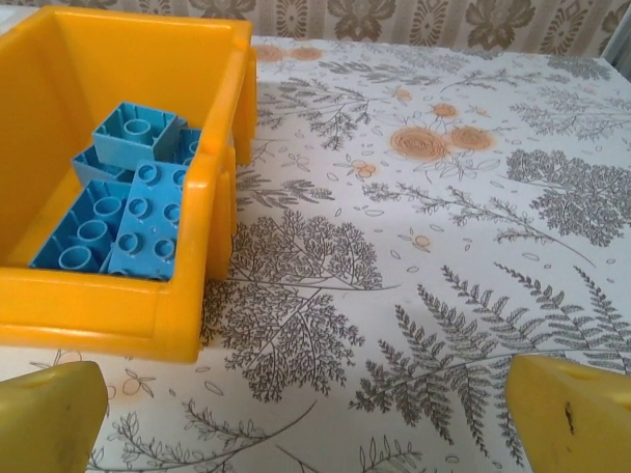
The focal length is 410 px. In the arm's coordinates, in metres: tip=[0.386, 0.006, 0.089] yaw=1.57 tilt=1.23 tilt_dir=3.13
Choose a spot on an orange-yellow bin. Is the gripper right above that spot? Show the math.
Orange-yellow bin: at (91, 286)
Where the gripper would land: (298, 468)
Error right in the image: about -0.074 m
Error up in the image: about 0.045 m
Image right, in the arm's axes = (cos(yaw), sin(yaw)) = (cos(1.57), sin(1.57)) = (0.001, 1.000)
Image up, in the arm's axes = (-sin(yaw), cos(yaw)) = (-1.000, 0.001)
Move = error right * image right + error up * image up = -0.074 * (0.001, 1.000) + 0.045 * (-1.000, 0.001) = (-0.045, -0.074) m
New position = tip + move = (0.386, 0.006) + (-0.045, -0.074) = (0.341, -0.068) m
Length of the move = sqrt((-0.045)^2 + (-0.074)^2) = 0.087 m
Lined up (within 0.02 m)? 0.087 >= 0.02, so no
